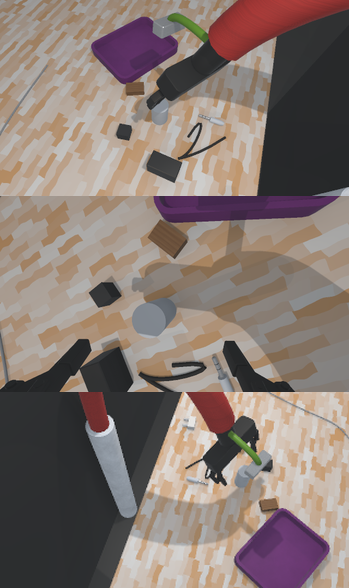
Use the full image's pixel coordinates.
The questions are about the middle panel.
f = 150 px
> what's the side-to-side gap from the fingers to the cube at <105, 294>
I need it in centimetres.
Left 8.5 cm
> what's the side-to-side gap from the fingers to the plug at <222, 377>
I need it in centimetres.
Right 8.2 cm
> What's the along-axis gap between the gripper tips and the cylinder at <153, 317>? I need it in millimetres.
42 mm
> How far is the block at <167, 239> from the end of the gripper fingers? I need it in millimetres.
141 mm
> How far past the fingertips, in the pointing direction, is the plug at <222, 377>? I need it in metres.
0.046 m
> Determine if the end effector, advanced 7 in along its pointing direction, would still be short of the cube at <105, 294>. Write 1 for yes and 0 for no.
0
